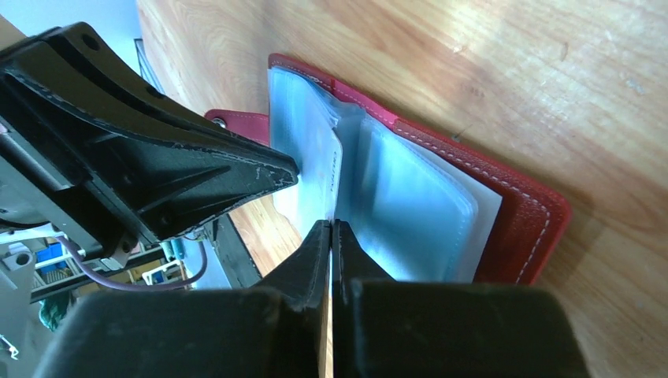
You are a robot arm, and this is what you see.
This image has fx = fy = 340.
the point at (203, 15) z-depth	27.1 centimetres.
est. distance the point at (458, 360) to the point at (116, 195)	16.4 centimetres.
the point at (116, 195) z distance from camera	15.2 centimetres.
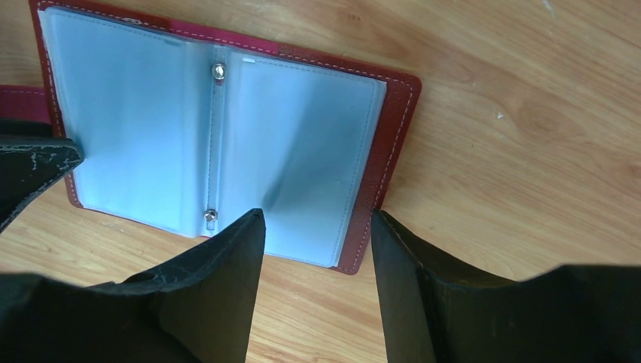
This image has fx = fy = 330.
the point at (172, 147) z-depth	14.5 centimetres.
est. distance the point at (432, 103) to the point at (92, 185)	16.6 centimetres.
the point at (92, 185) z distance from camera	16.1 centimetres.
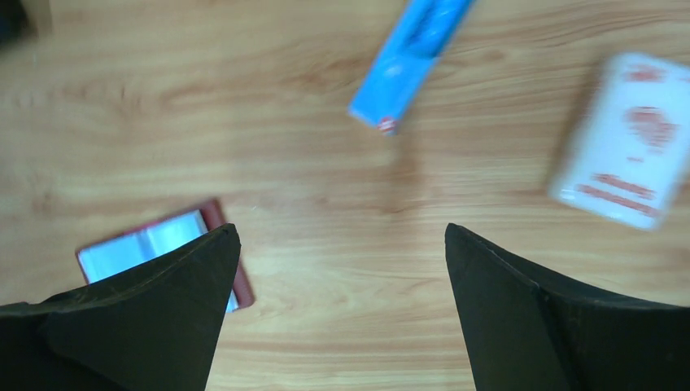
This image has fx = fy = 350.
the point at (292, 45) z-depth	29.6 centimetres.
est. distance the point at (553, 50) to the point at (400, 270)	21.5 centimetres.
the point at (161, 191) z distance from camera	32.6 centimetres.
